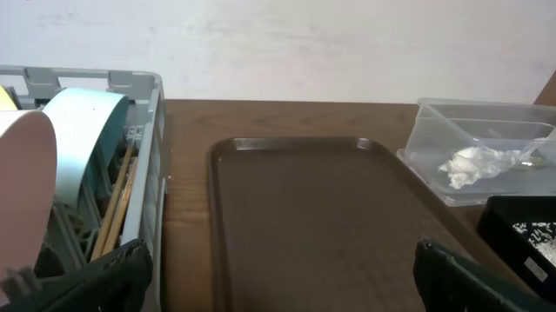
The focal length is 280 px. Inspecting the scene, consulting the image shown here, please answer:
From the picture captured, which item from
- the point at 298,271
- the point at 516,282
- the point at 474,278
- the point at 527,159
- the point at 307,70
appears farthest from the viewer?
the point at 307,70

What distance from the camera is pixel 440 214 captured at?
36.9 cm

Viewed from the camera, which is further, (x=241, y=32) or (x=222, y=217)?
(x=241, y=32)

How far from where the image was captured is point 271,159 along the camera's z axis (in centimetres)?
43.0

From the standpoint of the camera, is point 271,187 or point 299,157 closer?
point 271,187

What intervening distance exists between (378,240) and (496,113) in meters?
0.36

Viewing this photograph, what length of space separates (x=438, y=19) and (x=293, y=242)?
2.012ft

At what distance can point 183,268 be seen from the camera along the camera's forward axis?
0.26 meters

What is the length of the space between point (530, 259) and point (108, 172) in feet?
1.56

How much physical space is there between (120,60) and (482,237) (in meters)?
0.63

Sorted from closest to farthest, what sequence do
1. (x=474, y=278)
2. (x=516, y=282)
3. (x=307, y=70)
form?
(x=474, y=278) → (x=516, y=282) → (x=307, y=70)

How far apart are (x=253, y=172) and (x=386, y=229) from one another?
187 mm

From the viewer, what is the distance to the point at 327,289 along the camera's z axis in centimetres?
26.1

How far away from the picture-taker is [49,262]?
0.22 meters

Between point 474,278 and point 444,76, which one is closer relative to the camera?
point 474,278

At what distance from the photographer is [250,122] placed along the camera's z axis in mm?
529

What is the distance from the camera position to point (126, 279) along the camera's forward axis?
0.08 meters

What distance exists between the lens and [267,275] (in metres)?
0.27

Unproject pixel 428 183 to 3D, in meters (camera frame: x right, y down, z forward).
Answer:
(0.222, 0.041, 0.414)

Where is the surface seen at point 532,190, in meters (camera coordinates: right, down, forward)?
(0.404, 0.055, 0.441)

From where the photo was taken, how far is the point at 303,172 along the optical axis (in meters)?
0.41

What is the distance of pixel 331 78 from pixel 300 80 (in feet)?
0.24

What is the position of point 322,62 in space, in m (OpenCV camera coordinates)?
(0.096, -0.203, 0.609)
